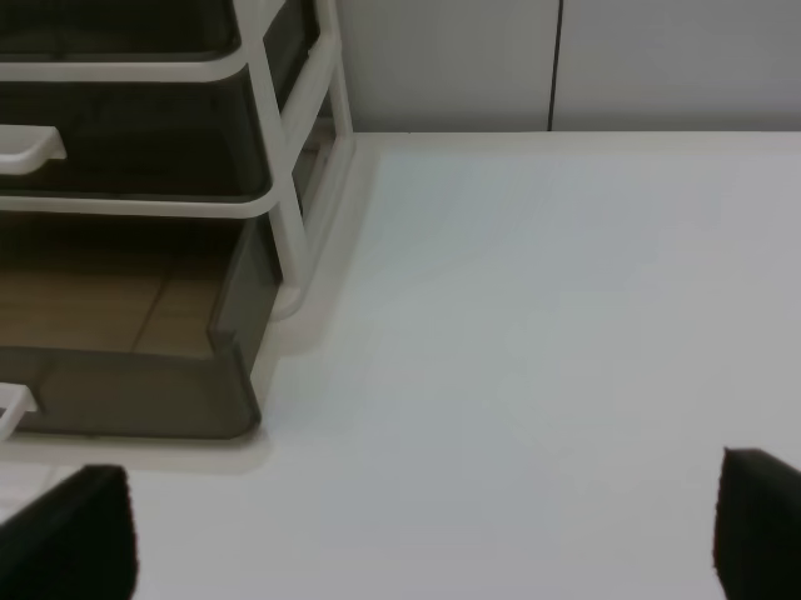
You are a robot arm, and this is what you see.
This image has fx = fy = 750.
**Question:** If this image were split down the middle into two tiles, which tile would lack the drawer at (179,143), right or left?
**Answer:** right

**Question:** If the white handle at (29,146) slid sideways at a constant speed, which way, right or left, would get it out of the photo later?
**Answer:** right

